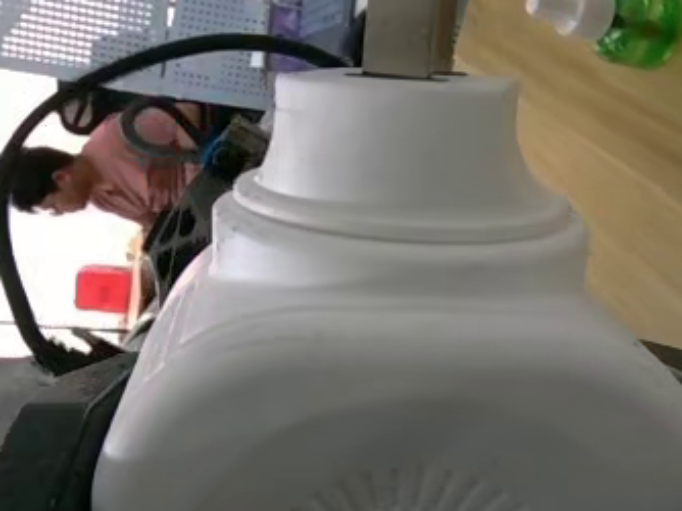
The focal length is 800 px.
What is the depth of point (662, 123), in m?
0.41
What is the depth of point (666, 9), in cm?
40.6
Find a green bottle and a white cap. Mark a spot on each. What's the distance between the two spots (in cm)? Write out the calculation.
Green bottle: at (636, 17), depth ~ 40.7 cm
White cap: at (580, 11), depth ~ 39.9 cm
Difference across the image ~ 3.1 cm
Depth difference = 40.7 - 39.9 = 0.8 cm
Straight-line distance = sqrt(difference across the image**2 + depth difference**2) = sqrt(3.1**2 + 0.8**2) = 3.2 cm
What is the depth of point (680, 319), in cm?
38.8
